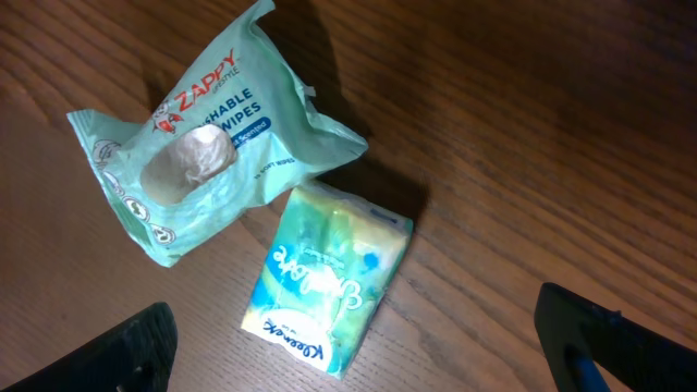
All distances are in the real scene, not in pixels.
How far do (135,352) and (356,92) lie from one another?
0.125 metres

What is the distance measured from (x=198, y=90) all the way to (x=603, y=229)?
17.2cm

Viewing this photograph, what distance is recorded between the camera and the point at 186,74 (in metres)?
0.142

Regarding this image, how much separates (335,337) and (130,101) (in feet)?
0.531

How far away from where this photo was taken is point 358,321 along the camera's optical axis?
0.145m

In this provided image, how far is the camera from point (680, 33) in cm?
12.7

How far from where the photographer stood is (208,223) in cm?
15.9

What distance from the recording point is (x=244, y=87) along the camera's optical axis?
0.132 m

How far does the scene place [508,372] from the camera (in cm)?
16.0

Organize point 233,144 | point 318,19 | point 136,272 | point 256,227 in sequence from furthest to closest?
point 136,272, point 256,227, point 318,19, point 233,144

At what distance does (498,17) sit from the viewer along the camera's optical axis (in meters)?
0.141

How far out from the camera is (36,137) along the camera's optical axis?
20.9 cm

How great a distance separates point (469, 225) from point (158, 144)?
0.441 ft

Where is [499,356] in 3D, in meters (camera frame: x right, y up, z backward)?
(0.070, -0.074, -0.160)

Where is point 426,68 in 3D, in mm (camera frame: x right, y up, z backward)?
(34, 54, -150)

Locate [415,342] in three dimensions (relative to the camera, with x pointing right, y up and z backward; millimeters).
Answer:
(34, -71, -169)

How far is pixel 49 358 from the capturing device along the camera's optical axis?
234mm

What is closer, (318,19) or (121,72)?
(318,19)

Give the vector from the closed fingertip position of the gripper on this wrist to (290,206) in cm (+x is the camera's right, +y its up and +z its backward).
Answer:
(-2.2, 3.0, -5.0)

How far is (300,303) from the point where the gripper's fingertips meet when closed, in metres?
0.057

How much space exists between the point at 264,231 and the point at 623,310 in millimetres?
163

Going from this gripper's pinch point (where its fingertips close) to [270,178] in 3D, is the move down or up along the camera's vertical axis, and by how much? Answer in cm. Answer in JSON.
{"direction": "up", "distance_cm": 4.2}

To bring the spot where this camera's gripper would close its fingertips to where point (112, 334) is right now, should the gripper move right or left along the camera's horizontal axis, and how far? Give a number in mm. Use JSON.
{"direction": "left", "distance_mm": 50}

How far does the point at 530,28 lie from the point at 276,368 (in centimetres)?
20.2

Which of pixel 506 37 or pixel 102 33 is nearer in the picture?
pixel 506 37

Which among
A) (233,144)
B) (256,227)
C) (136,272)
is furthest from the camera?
(136,272)

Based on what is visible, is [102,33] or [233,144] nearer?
[233,144]
